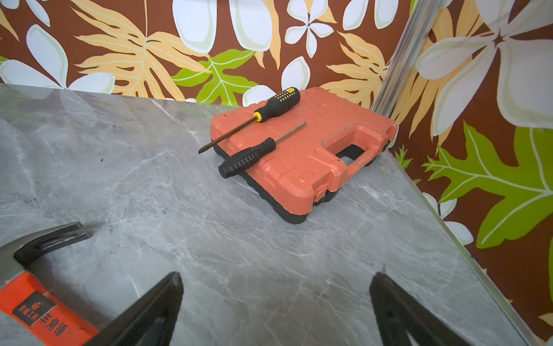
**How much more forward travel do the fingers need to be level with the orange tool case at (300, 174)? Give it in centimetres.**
about 12.7 centimetres

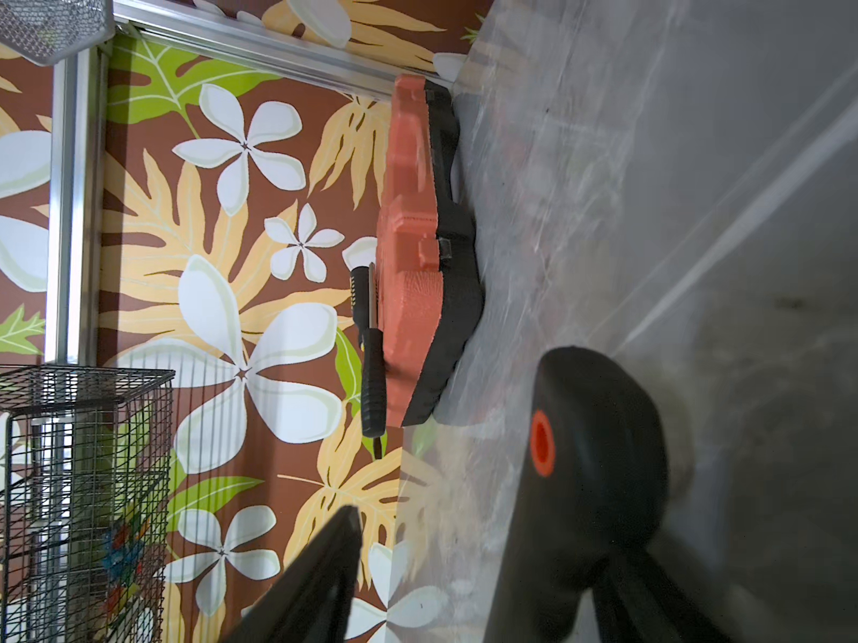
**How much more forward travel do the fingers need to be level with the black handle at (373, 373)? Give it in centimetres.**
about 13.6 centimetres

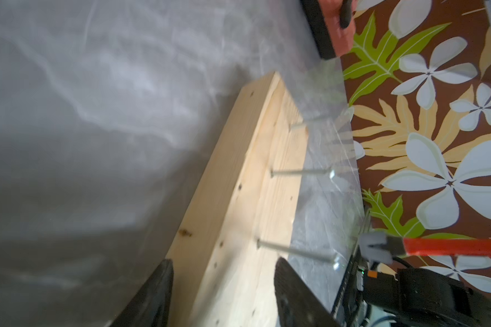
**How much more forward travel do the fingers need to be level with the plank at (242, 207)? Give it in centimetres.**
about 2.9 centimetres

